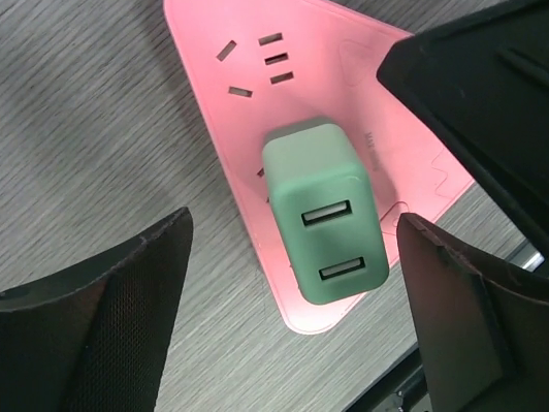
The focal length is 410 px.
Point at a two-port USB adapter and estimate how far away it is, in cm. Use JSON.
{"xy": [319, 182], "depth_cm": 11.9}
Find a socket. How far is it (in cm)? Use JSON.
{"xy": [276, 56], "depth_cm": 13.4}
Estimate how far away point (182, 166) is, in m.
0.164
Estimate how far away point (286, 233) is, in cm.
12.5
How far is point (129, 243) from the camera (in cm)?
10.7
